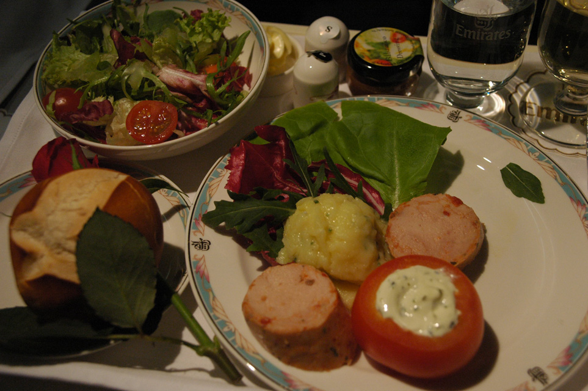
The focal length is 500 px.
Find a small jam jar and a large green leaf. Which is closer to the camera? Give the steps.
Small jam jar: pixel (384, 62), depth ≈ 31.1 cm
Large green leaf: pixel (369, 143), depth ≈ 27.7 cm
Compare the depths: 27.7 < 31.1
Answer: large green leaf
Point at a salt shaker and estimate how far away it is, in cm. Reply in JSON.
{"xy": [329, 40], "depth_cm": 32.9}
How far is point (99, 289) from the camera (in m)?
0.20
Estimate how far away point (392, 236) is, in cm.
23.9
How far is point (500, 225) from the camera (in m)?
0.25
